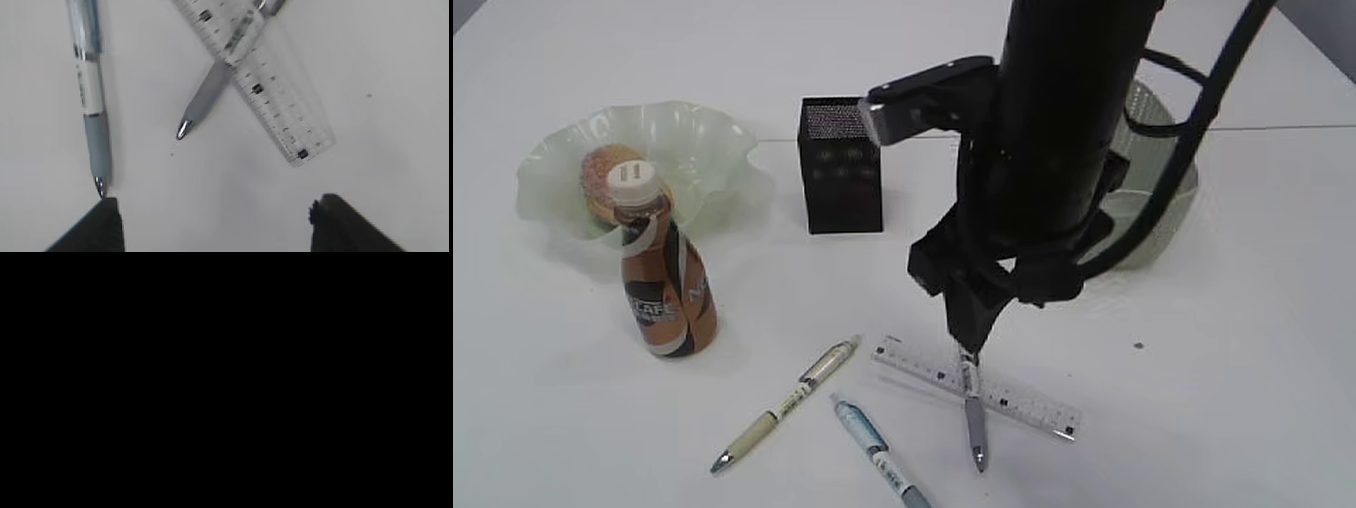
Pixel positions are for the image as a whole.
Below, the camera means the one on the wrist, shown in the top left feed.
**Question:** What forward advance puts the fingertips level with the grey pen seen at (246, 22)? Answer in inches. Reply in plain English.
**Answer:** Only counting the approach direction, the grey pen seen at (246, 22) is forward of the fingertip plane by 5.5 inches.

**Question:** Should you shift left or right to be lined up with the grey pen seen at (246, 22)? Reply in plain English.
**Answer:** Aligning the TCP with the grey pen seen at (246, 22) requires a shift to the right.

